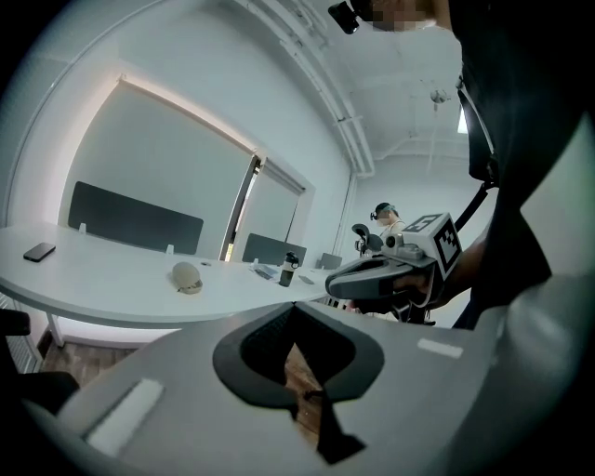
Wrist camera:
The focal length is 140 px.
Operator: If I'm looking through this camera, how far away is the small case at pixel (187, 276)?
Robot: 41 cm
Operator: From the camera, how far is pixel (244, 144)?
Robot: 110 cm
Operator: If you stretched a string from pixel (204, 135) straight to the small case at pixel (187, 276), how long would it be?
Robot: 104 cm
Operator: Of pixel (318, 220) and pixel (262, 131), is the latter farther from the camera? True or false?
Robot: False
